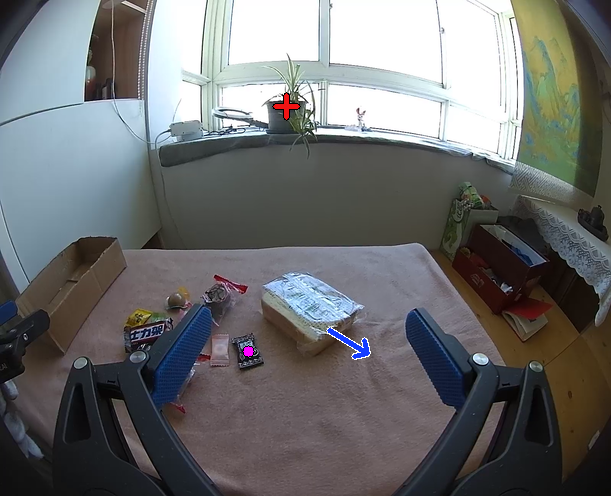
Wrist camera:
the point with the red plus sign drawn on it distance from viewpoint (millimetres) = 675
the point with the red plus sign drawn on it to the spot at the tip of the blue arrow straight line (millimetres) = 726
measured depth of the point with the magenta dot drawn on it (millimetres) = 242
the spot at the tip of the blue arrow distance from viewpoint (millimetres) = 243
